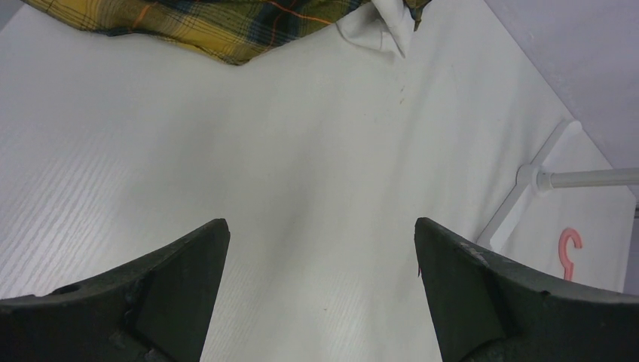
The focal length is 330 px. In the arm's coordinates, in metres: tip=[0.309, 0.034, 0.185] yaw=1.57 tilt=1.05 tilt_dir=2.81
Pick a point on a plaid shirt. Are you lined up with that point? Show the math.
Plaid shirt: at (231, 29)
Spot straight below the gripper: (227, 216)
Gap right in the picture ≈ -0.009 m
Gap up in the picture ≈ 0.157 m
Picture right, in the arm's axes = (cos(yaw), sin(yaw)) = (cos(1.57), sin(1.57)) = (0.001, 1.000)
Picture up, in the arm's axes = (-sin(yaw), cos(yaw)) = (-1.000, 0.001)
Move = gap right × picture right + gap up × picture up = -0.009 × (0.001, 1.000) + 0.157 × (-1.000, 0.001) = (-0.157, -0.009) m
New position = tip + move = (0.309, 0.034) + (-0.157, -0.009) = (0.152, 0.025) m
Length of the move = √((-0.157)² + (-0.009)²) = 0.157 m
Lined up (within 0.02 m)? 0.157 ≥ 0.02, so no
